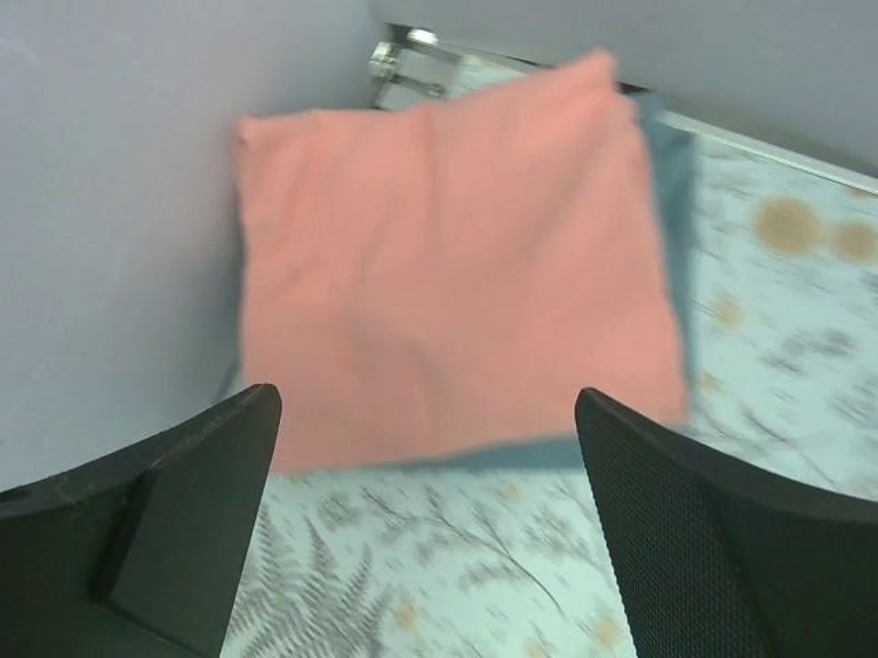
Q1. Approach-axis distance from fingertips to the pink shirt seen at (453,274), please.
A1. 13.3 cm.

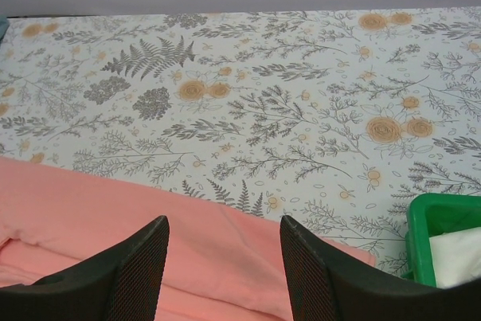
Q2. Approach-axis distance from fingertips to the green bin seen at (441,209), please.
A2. 7.1 cm.

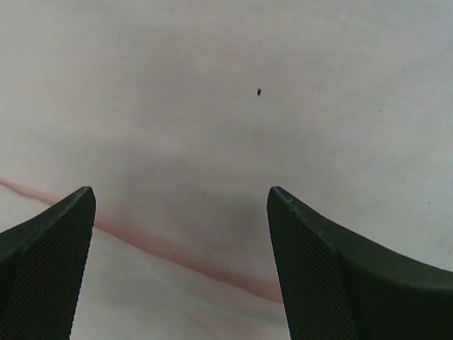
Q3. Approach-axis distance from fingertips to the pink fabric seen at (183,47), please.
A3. 5.8 cm.

